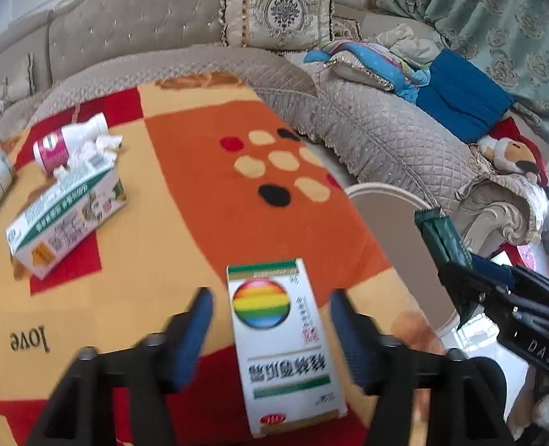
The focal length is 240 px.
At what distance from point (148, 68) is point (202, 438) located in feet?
3.740

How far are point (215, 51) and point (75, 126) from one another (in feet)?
3.413

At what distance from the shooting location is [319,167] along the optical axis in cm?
27.3

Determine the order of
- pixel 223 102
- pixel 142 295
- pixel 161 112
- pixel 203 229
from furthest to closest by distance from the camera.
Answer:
pixel 223 102
pixel 161 112
pixel 203 229
pixel 142 295

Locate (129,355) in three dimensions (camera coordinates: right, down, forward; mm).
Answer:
(-51, 46, 64)

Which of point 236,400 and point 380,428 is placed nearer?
point 380,428

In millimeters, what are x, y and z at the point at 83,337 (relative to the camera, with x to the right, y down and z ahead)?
(-140, 82, 122)

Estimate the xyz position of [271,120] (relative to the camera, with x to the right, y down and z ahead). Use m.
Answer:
(-0.003, -0.147, 0.328)

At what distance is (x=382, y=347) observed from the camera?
0.225 feet

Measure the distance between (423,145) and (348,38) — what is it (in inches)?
48.93

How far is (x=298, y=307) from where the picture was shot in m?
0.134

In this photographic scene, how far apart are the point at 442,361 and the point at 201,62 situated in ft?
3.665

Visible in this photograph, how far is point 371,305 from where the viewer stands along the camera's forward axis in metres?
0.173

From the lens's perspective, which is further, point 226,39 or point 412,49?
point 226,39

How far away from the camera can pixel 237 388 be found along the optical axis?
12.5 centimetres

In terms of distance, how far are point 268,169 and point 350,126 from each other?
811 mm

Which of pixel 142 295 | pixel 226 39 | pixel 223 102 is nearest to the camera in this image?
pixel 142 295

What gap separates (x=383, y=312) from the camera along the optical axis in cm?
17.0

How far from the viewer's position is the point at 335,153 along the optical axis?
111.8 cm

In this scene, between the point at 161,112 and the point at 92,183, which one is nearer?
the point at 92,183

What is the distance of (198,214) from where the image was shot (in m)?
0.205

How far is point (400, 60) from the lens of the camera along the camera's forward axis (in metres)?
0.828

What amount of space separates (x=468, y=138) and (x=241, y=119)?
3.105 feet
